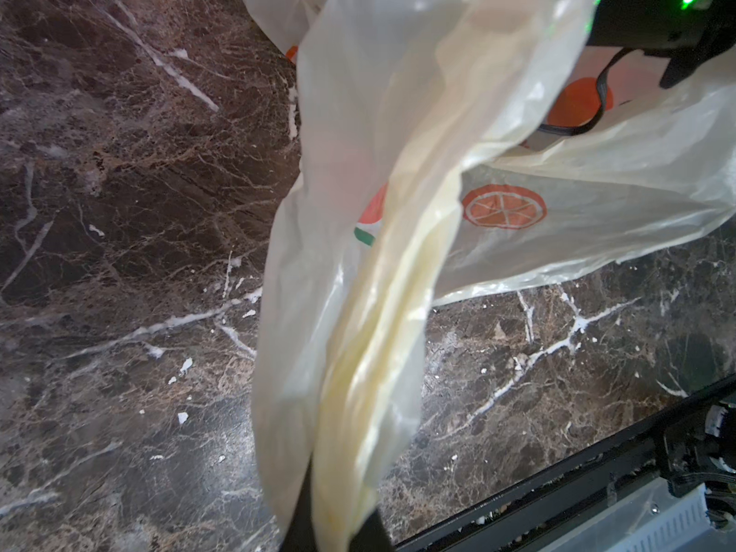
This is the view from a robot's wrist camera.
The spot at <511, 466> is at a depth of 29.3 centimeters.
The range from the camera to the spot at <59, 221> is 16.6 centimeters.
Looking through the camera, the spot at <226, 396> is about 20.0 centimeters away.
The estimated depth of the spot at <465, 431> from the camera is 27.5 centimeters.
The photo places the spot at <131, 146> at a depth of 18.3 centimeters.
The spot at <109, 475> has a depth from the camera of 17.1 centimeters.
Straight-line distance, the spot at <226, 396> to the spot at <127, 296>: 8.6 centimeters.
